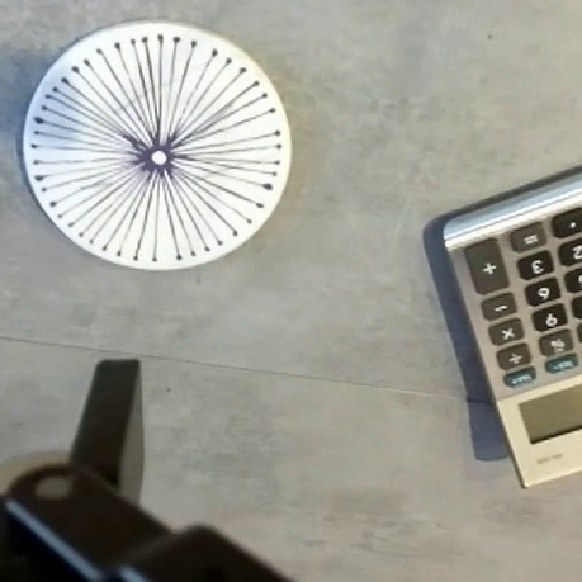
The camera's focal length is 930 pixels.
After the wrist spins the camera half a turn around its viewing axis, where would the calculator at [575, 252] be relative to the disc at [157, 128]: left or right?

left

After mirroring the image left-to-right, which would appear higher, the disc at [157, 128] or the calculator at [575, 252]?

the disc

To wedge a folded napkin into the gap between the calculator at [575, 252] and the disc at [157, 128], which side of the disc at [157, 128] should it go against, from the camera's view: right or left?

right

